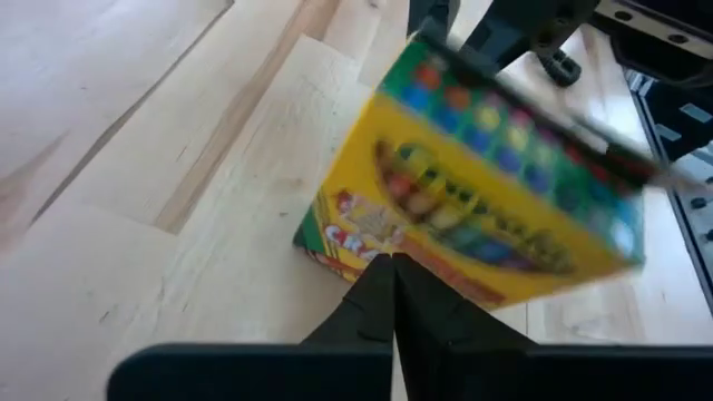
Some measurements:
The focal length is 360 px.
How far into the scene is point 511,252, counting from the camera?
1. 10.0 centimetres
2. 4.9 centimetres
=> 1
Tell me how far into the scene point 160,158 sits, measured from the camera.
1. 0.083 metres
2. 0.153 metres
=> 2
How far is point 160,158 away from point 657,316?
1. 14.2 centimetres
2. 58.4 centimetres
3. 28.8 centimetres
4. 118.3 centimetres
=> 3
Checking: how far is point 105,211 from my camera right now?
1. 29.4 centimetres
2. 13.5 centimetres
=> 2
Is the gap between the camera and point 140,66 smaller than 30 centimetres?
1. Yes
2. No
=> 1
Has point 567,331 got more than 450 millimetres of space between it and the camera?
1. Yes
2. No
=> 2
